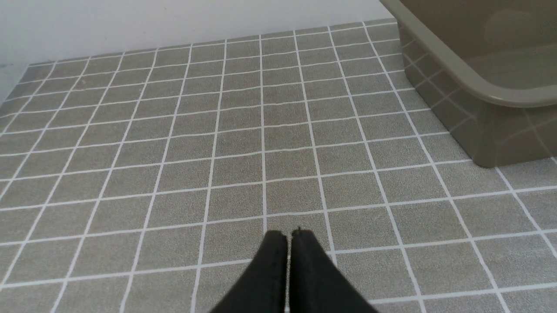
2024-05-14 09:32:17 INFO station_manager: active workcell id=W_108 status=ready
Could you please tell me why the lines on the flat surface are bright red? They're actually pale, close to white.
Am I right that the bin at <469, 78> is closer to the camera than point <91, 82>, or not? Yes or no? Yes.
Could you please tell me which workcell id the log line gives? The log line gives the workcell id as W_108.
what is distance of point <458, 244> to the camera 10.7 inches.
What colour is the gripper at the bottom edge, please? Black.
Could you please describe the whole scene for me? A grey surface marked with a grid of pale lines fills most of the view. Part of an open brownish container sits at the upper right, and the dark tip of a gripper points in from the bottom edge.
